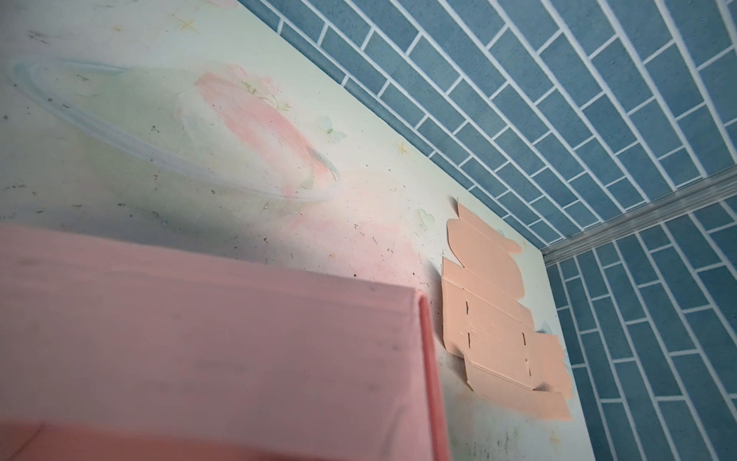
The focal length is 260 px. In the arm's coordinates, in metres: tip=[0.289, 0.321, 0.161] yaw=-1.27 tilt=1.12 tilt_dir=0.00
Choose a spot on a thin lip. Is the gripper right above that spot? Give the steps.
Thin lip: pixel (129, 141)
Where the gripper would land: (269, 405)
Error right in the picture ≈ -0.156 m
Error up in the picture ≈ 0.179 m
Picture right, in the arm's axes = (cos(yaw), sin(yaw)) = (cos(-1.27), sin(-1.27)) = (0.296, -0.955)
Picture up, in the arm's axes = (-sin(yaw), cos(yaw)) = (0.955, 0.296)
Move = error right · picture right + error up · picture up = -0.156 · (0.296, -0.955) + 0.179 · (0.955, 0.296) = (0.125, 0.202) m
Target = tip + move = (0.289, 0.321) + (0.125, 0.202) = (0.414, 0.523) m
Length of the move = √(0.125² + 0.202²) = 0.238 m
Lined up (within 0.02 m)? 0.238 ≥ 0.02, so no
